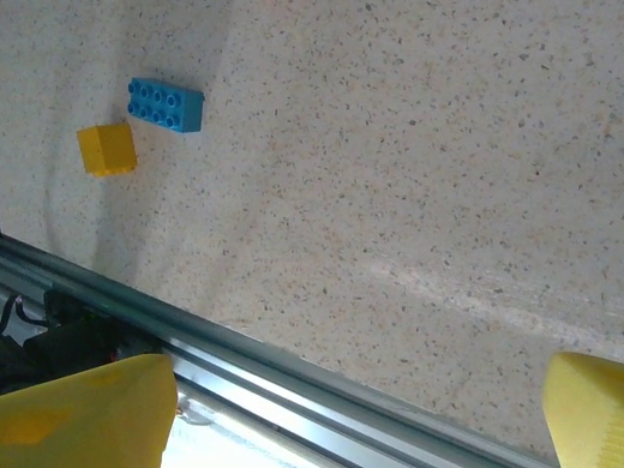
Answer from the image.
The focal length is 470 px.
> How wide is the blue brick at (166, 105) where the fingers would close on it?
It measures about 0.032 m.
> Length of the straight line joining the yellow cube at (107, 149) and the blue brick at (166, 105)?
Somewhere around 0.083 m.
